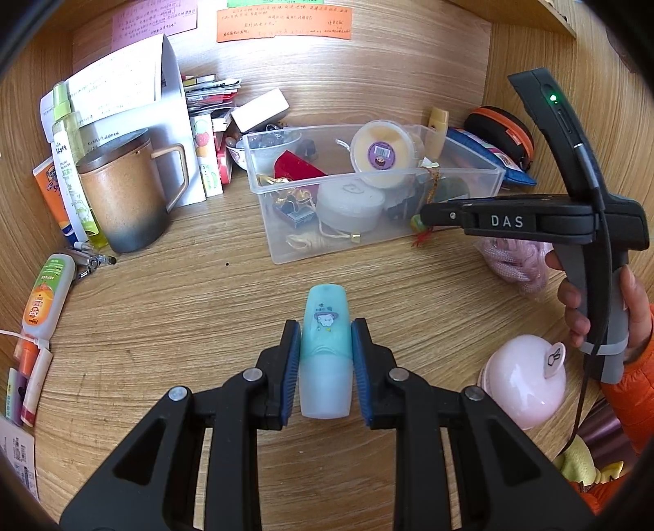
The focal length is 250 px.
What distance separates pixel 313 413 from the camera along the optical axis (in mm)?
96

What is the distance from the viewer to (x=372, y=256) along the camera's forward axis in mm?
220

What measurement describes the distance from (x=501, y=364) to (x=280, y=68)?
438 millimetres

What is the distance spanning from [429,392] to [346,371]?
4.4 cm

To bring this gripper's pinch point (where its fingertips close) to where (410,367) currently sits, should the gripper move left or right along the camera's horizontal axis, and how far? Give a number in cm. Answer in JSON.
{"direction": "right", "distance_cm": 5.3}

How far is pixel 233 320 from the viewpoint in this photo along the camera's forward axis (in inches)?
6.54

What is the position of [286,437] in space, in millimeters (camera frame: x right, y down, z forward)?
(-22, 94, 111)

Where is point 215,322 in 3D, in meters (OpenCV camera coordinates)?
(-0.080, 0.042, 0.164)

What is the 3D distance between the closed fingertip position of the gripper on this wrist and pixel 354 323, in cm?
2.2

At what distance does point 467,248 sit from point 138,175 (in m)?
0.337

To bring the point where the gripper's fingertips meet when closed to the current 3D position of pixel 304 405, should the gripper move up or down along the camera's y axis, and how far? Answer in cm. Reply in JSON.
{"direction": "down", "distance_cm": 2.9}

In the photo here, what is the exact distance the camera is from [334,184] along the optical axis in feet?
0.552

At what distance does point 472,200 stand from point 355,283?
0.109m

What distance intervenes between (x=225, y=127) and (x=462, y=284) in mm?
304

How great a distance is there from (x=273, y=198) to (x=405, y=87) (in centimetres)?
38.5

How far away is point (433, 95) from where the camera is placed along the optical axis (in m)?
0.377

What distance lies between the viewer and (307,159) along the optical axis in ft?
1.017

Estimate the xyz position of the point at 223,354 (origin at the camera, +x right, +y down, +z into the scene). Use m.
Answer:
(-0.067, 0.059, 0.146)

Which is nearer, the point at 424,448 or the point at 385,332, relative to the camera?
the point at 424,448

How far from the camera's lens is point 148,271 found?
0.196 metres

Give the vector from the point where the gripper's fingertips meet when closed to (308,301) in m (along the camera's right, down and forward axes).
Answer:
(-0.010, -0.014, 0.006)

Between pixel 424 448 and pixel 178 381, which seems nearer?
pixel 424 448

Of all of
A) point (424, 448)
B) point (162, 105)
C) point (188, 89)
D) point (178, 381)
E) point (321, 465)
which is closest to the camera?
point (424, 448)

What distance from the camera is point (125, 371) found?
0.124 metres

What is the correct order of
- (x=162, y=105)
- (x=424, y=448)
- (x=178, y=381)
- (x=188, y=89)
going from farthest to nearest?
(x=188, y=89), (x=162, y=105), (x=178, y=381), (x=424, y=448)

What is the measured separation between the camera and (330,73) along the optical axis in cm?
32.0

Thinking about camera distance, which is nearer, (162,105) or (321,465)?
(321,465)
